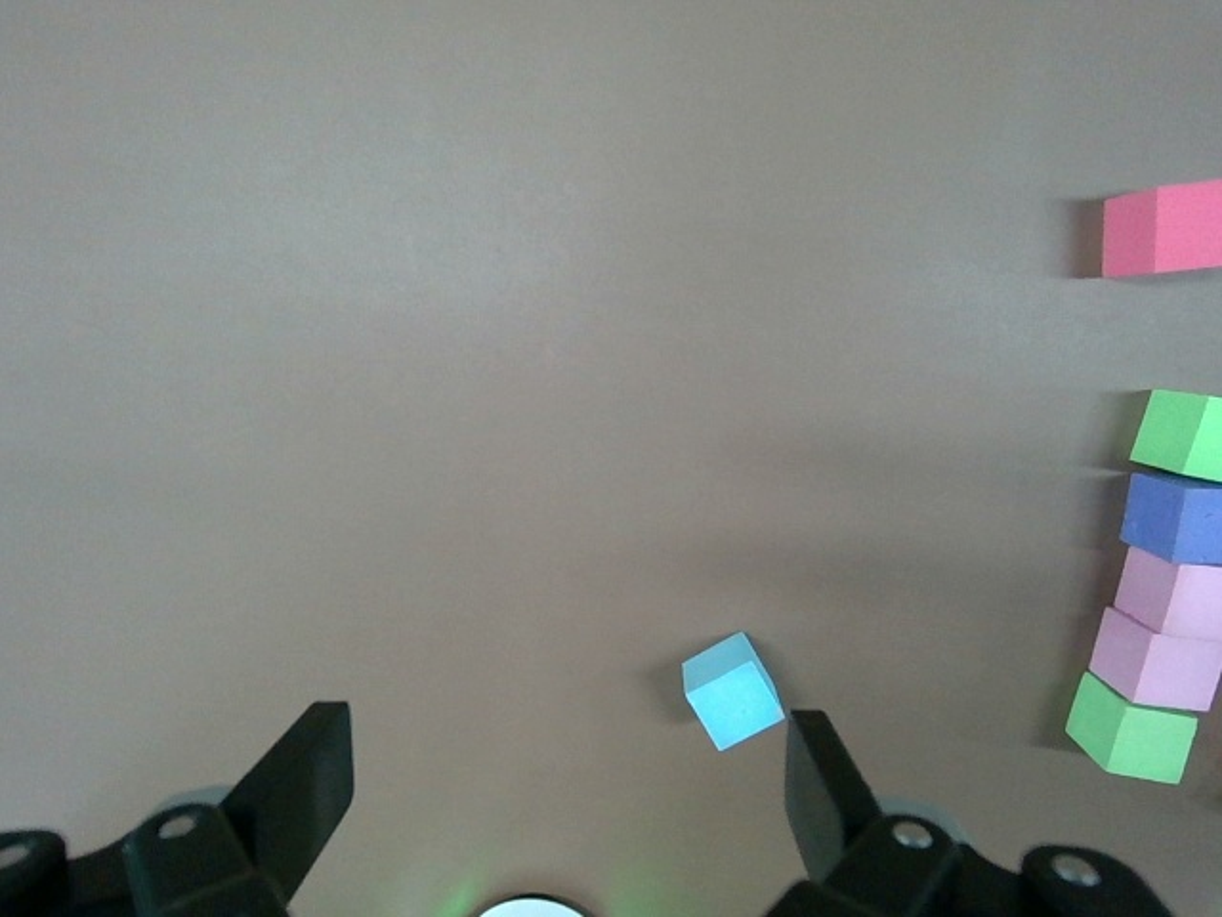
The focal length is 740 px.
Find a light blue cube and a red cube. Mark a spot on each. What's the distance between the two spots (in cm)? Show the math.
Light blue cube: pixel (734, 690), depth ≈ 59.0 cm
Red cube: pixel (1161, 230), depth ≈ 52.0 cm
Gap in the image plane ≈ 45.3 cm
Depth gap = 59.0 - 52.0 = 7.0 cm
Straight-line distance = sqrt(gap in the image plane^2 + depth gap^2) = sqrt(45.3^2 + 7.0^2) = 45.8 cm
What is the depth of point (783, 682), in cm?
65.3
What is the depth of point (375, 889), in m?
0.700
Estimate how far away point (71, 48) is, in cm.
56.9
